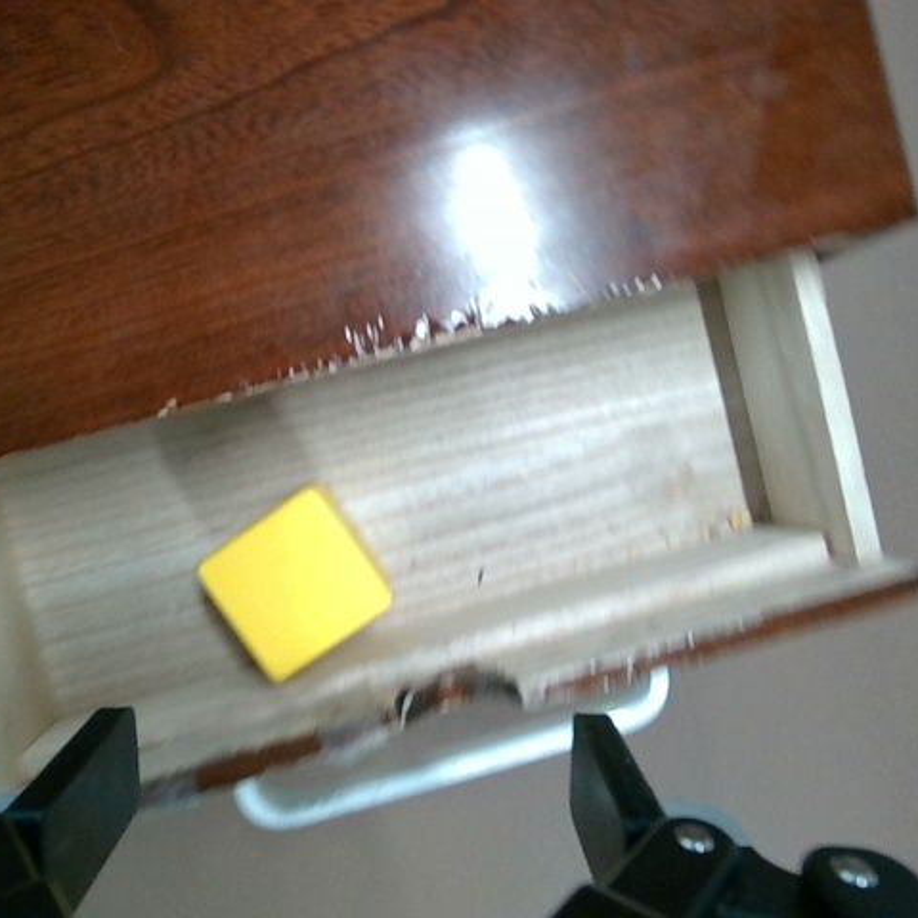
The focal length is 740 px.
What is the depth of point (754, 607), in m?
0.247
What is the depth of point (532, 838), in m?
0.420
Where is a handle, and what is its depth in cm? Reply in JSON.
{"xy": [318, 792], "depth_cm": 27.0}
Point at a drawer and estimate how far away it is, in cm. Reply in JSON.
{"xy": [616, 488], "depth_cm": 30.3}
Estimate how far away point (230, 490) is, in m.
0.294
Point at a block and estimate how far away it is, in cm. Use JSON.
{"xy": [297, 584], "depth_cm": 24.7}
